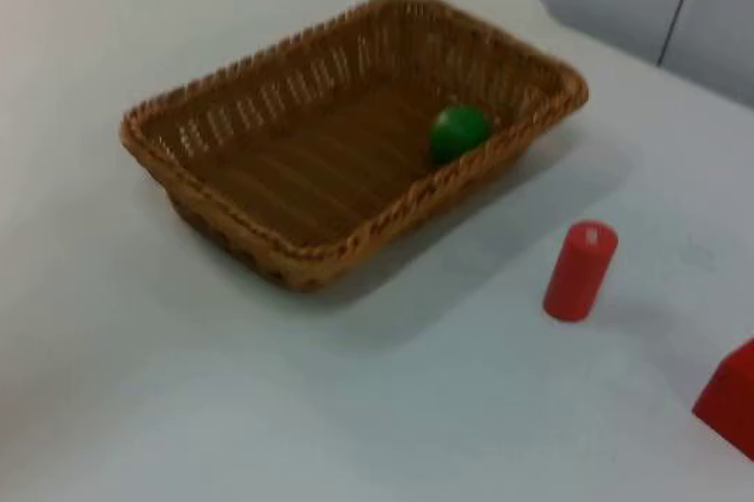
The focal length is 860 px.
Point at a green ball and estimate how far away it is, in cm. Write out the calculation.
Position in the image: (459, 129)
Edge pixels: (430, 145), (483, 114)
Size in the image = sqrt((483 - 430)^2 + (145 - 114)^2) = 61 px
True size ≈ 4.1 cm
Depth = focal length * true size / size in the image = 860 * 4.1 / 61 = 57.8 cm
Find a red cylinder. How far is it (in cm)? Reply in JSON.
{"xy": [580, 270], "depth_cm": 50.6}
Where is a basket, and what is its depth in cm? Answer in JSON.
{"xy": [258, 251], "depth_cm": 49.8}
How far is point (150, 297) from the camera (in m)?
0.547
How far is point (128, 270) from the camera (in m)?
0.564
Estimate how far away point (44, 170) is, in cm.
63.4
